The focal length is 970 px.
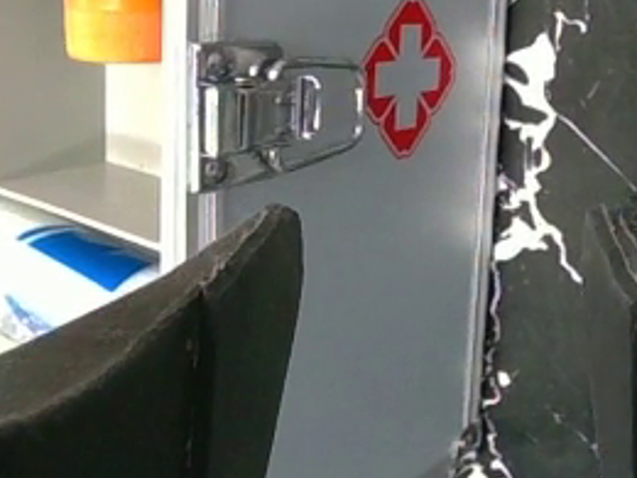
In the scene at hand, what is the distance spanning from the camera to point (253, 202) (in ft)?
0.644

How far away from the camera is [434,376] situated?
0.896 feet

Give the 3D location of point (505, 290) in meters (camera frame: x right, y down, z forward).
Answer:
(0.057, 0.016, 0.291)

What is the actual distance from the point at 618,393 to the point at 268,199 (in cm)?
9.9

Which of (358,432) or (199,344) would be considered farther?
(358,432)

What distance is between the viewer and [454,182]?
25.3 cm

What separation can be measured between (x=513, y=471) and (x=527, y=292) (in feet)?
0.193

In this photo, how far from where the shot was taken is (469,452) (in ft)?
1.018

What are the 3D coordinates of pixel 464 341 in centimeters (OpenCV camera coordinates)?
(4.3, 3.0, 28.3)

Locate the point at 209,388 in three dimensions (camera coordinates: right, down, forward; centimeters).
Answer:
(-1.1, 1.5, 10.4)

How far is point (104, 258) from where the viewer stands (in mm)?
251

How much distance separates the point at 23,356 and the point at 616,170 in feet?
0.644

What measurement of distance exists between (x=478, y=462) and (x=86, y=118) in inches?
6.26

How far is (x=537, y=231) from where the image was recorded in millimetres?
278

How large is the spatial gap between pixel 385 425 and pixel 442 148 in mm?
74

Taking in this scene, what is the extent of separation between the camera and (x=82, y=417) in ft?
0.244

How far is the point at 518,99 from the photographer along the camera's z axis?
27.2 centimetres

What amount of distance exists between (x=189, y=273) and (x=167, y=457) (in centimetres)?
2.8

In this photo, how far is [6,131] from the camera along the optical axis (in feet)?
0.808
